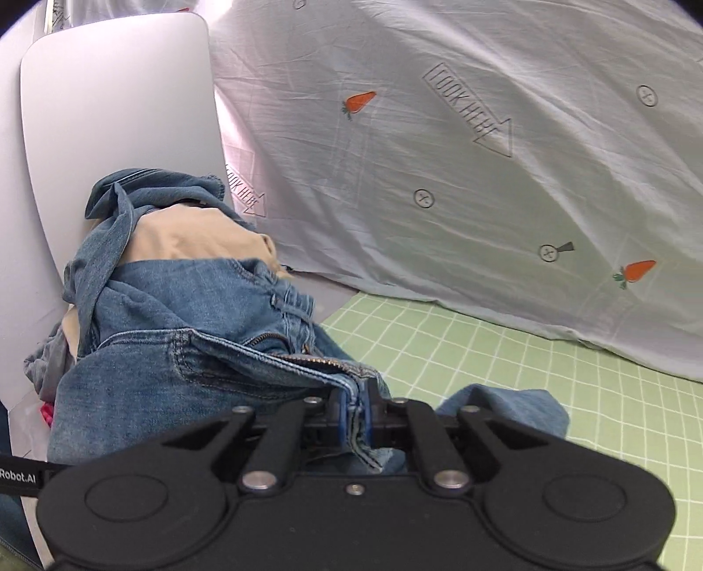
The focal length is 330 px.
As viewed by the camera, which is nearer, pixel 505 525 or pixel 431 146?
pixel 505 525

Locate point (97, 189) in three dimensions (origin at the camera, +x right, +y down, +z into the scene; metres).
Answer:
(-0.373, -0.166, 0.336)

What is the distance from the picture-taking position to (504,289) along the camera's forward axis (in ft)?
1.457

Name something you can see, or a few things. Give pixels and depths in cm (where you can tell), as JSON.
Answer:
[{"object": "zip", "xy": [317, 360]}, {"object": "green gridded mat", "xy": [505, 351], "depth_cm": 40.1}]

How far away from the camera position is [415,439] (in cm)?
7.3

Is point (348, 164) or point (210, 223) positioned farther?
point (348, 164)

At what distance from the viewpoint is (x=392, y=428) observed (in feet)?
0.297

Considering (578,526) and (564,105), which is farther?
(564,105)

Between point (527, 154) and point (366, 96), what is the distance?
244mm

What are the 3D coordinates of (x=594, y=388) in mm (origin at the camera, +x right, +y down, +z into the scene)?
(300, 106, 325)

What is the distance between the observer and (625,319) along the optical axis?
1.192 feet

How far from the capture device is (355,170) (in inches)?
19.26

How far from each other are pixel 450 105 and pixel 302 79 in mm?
277

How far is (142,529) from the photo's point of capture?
35 mm

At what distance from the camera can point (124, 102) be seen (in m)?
0.366

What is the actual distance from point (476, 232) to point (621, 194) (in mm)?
214

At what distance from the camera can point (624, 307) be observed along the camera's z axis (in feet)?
1.168

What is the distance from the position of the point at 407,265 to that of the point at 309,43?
42.3cm
